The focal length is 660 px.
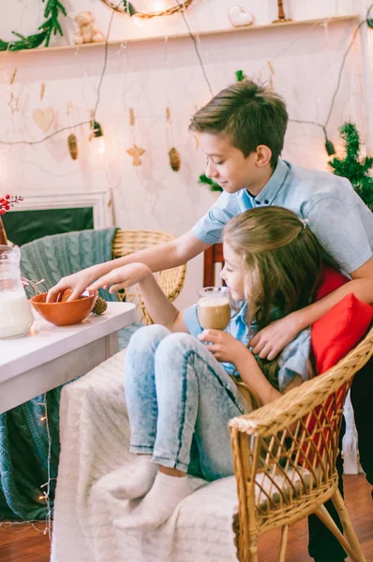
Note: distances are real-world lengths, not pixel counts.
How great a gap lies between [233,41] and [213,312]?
2.10 meters

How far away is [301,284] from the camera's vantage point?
1567mm

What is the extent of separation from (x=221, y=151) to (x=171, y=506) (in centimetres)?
87

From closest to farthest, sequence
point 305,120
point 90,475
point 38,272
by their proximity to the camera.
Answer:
point 90,475 < point 38,272 < point 305,120

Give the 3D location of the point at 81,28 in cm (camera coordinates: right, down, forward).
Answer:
(-53, -127, 334)

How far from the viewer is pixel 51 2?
3.30 meters

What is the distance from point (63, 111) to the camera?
347cm

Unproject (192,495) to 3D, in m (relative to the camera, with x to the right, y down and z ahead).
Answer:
(0.01, 0.43, 1.34)

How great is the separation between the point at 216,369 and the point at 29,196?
240 centimetres

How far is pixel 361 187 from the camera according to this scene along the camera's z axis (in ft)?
8.93

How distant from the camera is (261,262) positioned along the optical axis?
1544mm

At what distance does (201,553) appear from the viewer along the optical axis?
1284mm

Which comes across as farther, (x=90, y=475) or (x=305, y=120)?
(x=305, y=120)

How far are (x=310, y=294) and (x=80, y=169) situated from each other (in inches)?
86.6

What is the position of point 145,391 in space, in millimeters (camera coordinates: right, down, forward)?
(-89, 239, 1438)

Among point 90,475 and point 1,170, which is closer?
point 90,475

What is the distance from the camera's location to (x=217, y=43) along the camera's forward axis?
3.27 meters

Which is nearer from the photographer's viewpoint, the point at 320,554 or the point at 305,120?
the point at 320,554

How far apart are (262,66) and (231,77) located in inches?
6.5

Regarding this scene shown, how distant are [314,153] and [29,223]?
154 cm

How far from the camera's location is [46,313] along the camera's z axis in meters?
1.61

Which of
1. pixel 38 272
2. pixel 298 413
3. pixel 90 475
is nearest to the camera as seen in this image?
pixel 298 413

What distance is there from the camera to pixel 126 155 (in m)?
3.46
